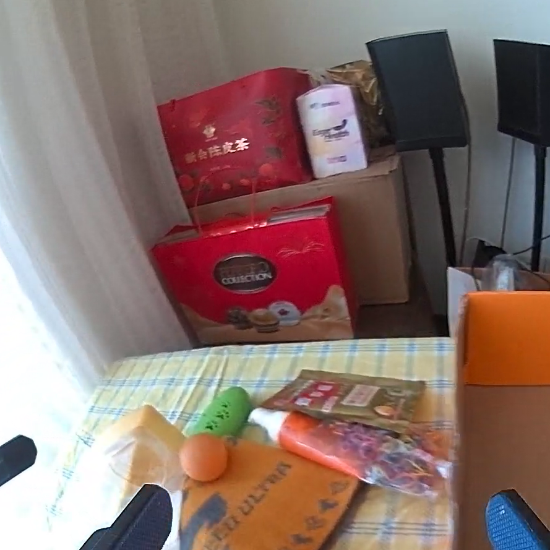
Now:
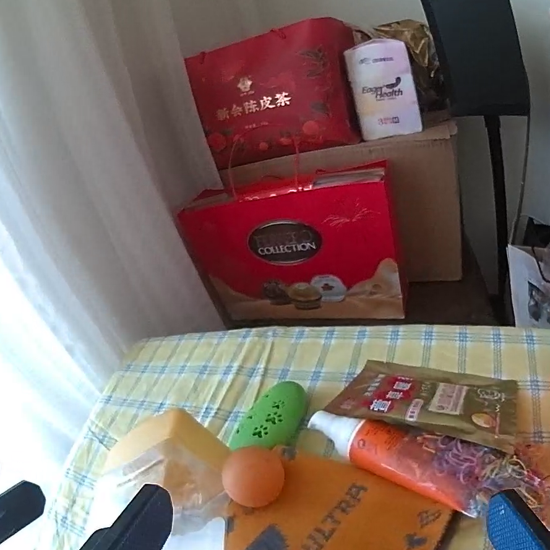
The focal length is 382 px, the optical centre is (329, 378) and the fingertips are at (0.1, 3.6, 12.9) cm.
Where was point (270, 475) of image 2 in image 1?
[216, 455]
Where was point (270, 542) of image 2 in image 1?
[214, 505]
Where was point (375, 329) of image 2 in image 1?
[310, 344]
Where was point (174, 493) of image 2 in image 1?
[147, 476]
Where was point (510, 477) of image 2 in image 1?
[402, 452]
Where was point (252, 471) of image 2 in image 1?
[202, 453]
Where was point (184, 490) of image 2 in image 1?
[153, 471]
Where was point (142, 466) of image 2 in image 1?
[117, 448]
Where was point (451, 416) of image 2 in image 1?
[359, 408]
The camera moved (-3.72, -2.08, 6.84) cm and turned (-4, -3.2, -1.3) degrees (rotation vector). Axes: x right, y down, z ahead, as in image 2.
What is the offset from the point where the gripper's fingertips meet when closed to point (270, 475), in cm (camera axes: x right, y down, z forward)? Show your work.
In image 1: (216, 455)
Lens distortion: small
Corrected for the turn = (216, 455) rotated by (4, 3.2, 1.3) degrees = (239, 424)
Parallax in y = 424 - 475 = -51 px
Pixels from centre = 424 - 378 = 46 px
Depth = (focal length * move down - pixels from centre * move ahead) / parallax = (382 * (-2.08) - 46 * 6.84) / (-51) = (-794.56 - 314.64) / (-51) = -1109.2 / (-51) = 21.7 cm
Right of the camera ≈ -3.5 cm
Down from the camera ≈ 5.7 cm
From the fingertips = (right, down, depth) - fingertips = (-3.5, 5.7, 21.7) - (0.1, 3.6, 12.9) = (-3.6, 2.1, 8.8) cm
Is that point where the fingertips would close? no
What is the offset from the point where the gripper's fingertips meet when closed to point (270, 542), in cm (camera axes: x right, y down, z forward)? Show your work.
In image 1: (214, 505)
Lens distortion: noticeable, but triangulation still works here
Corrected for the turn = (214, 505) rotated by (4, 3.2, 1.3) degrees = (237, 472)
Parallax in y = 472 - 542 = -70 px
Pixels from centre = 472 - 378 = 94 px
Depth = (focal length * move down - pixels from centre * move ahead) / parallax = (382 * (-2.08) - 94 * 6.84) / (-70) = (-794.56 - 642.96) / (-70) = -1437.52 / (-70) = 20.5 cm
Right of the camera ≈ -3.5 cm
Down from the camera ≈ 9.5 cm
From the fingertips = (right, down, depth) - fingertips = (-3.5, 9.5, 20.5) - (0.1, 3.6, 12.9) = (-3.6, 5.9, 7.6) cm
Is that point where the fingertips would close? no
